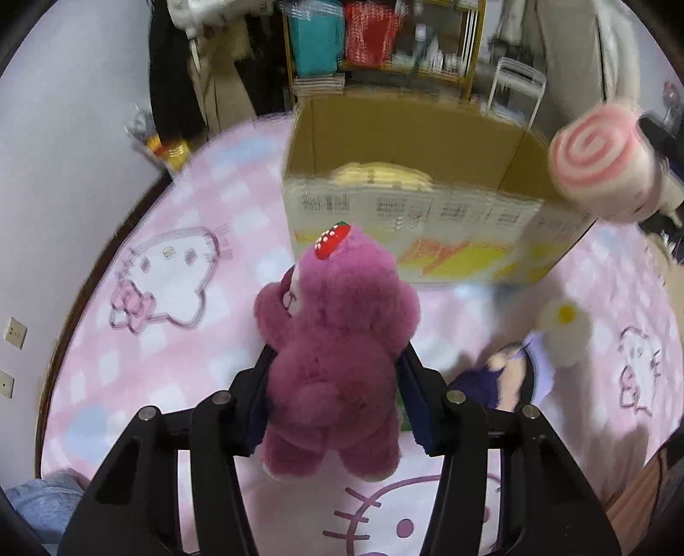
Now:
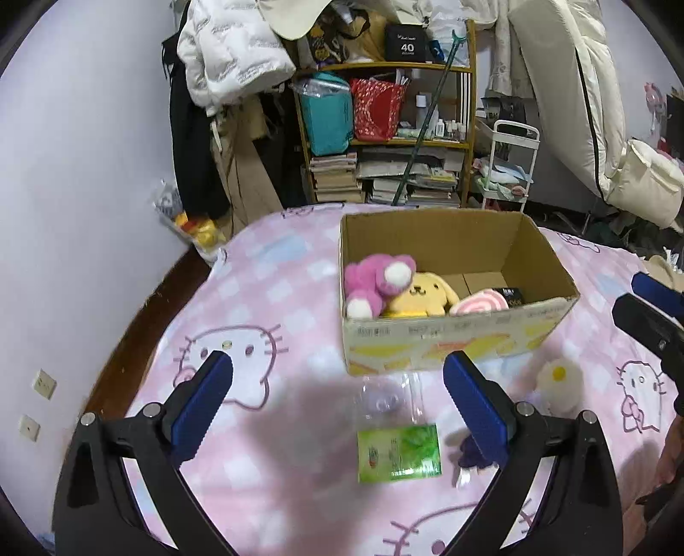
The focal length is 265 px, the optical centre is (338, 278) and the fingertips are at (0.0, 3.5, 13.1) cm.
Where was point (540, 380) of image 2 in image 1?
[542, 319]
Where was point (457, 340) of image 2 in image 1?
[445, 240]
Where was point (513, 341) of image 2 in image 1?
[514, 261]
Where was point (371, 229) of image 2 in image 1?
[341, 115]
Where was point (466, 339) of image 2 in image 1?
[456, 242]
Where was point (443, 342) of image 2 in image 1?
[426, 239]
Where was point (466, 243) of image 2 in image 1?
[456, 149]
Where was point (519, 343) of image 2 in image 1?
[520, 267]
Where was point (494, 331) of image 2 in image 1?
[494, 237]
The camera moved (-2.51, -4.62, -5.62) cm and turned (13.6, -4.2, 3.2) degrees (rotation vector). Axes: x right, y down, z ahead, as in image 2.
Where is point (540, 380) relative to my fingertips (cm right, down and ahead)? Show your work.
Match in image 1: (542, 319)
Lens distortion: too large to triangulate
Estimated depth ≈ 20.4 cm
Right of the camera ≈ 21.4 cm
Down from the camera ≈ 10.8 cm
Offset = (right, down, depth) - fingertips = (21.4, 10.8, 20.4) - (0.0, 3.5, 13.1) = (21.4, 7.3, 7.3) cm
If I closed now, would that point be between the fingertips? no
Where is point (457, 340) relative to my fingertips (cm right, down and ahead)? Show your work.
Match in image 1: (445, 240)
Lens distortion: too large to triangulate
Estimated depth ≈ 21.7 cm
Right of the camera ≈ 10.7 cm
Down from the camera ≈ 5.5 cm
Offset = (right, down, depth) - fingertips = (10.7, 5.5, 21.7) - (0.0, 3.5, 13.1) = (10.7, 2.0, 8.6) cm
If I closed now, would that point be between the fingertips? no
